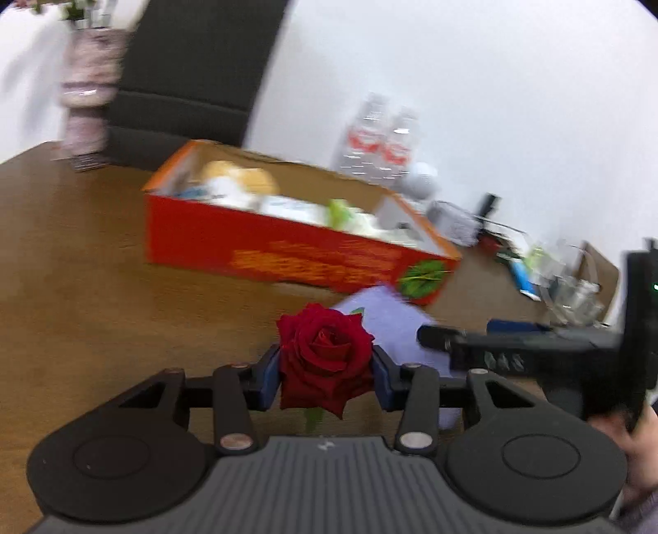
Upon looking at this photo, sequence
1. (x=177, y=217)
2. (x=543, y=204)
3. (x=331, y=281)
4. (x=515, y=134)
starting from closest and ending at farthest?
(x=177, y=217)
(x=331, y=281)
(x=515, y=134)
(x=543, y=204)

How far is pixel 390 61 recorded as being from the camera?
1.597 feet

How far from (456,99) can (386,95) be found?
16.3 cm

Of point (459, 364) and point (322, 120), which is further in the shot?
point (322, 120)

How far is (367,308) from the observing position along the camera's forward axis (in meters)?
0.267

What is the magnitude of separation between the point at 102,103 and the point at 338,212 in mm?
460

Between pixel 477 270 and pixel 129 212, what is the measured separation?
0.555 m

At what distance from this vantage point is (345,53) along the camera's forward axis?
0.470 m

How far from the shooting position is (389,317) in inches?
10.55

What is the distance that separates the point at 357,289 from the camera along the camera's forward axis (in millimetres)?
313

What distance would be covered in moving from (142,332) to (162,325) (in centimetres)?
1.7

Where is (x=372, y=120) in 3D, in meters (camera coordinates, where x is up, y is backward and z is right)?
(0.293, -0.514, 0.083)

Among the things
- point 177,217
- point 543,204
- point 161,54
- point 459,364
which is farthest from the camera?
point 543,204

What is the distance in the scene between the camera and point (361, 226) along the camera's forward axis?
15.86 inches

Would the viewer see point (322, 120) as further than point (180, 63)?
Yes

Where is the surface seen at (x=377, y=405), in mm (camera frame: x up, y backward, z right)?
(-90, -203, 35)

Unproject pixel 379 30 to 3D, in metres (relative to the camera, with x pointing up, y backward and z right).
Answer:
(0.479, -0.445, 0.099)

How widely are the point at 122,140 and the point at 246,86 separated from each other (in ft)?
0.737

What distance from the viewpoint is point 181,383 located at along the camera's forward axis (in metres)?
0.085

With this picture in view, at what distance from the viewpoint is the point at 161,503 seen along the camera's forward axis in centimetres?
3.6

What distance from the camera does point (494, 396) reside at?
0.081 metres

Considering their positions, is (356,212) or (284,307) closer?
(284,307)

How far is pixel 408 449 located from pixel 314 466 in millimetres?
21
